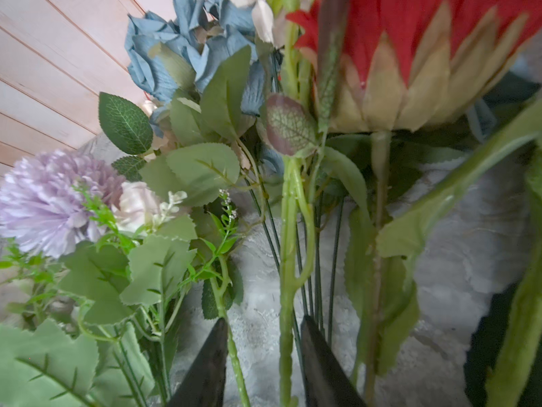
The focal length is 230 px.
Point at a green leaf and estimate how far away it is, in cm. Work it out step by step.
Location: (123, 119)
Opposite edges: (108, 137), (138, 107)
Span in pixels = √((138 − 108)² + (137 − 107)²) = 42 px
Real span ≈ 3.4 cm
Depth = focal length × real span ÷ span in pixels = 230 × 3.4 ÷ 42 = 18.6 cm
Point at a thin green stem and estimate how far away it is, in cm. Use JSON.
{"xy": [338, 226], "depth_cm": 15.3}
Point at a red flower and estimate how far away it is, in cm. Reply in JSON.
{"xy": [482, 30], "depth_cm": 6.0}
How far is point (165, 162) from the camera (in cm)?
12.3
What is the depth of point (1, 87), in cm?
31.4
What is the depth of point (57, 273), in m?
0.137
